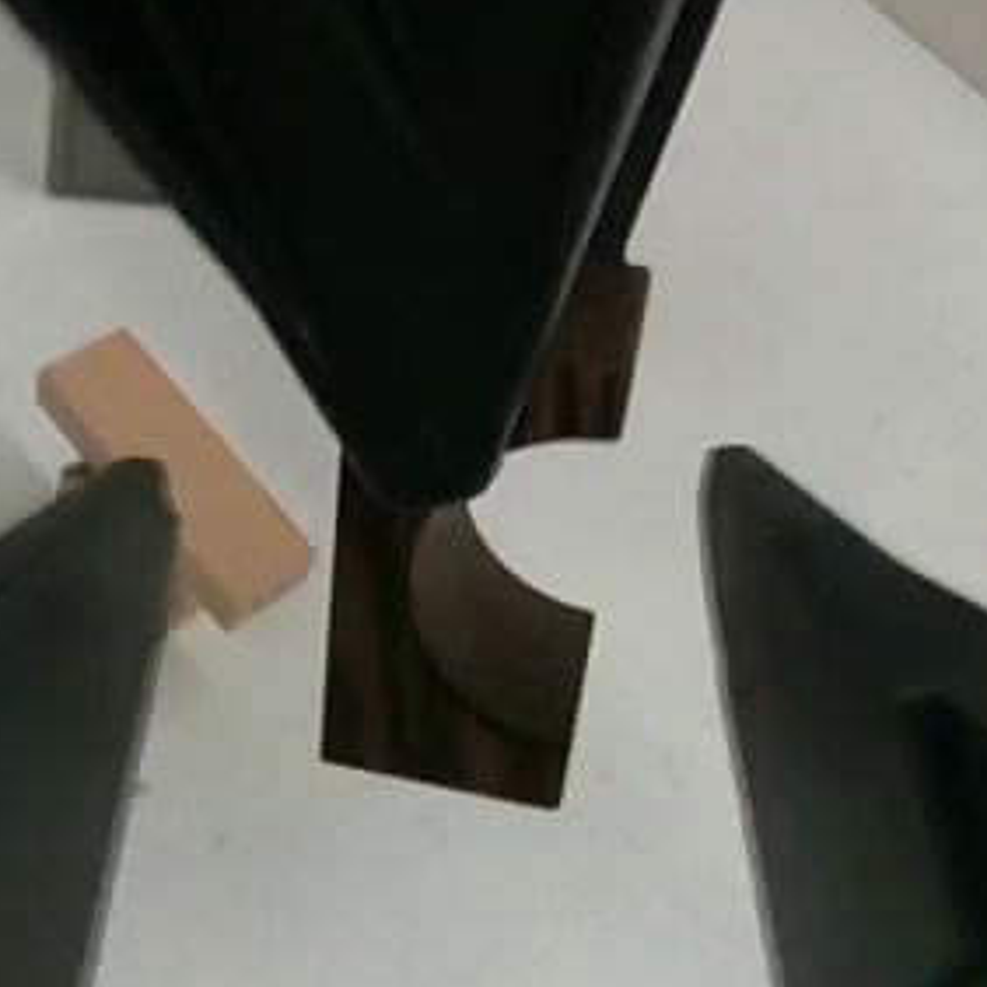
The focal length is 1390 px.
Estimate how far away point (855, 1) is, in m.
0.647
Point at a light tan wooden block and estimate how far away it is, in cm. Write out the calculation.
Pixel: (113, 400)
Opposite edges: (71, 355), (274, 601)
Size in the image = √((274 − 71)² + (601 − 355)²) = 319 px
Physical size ≈ 7.6 cm
Depth = focal length × physical size / size in the image = 1390 × 7.6 / 319 = 33.1 cm
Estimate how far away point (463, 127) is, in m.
0.117
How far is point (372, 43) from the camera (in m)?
0.113
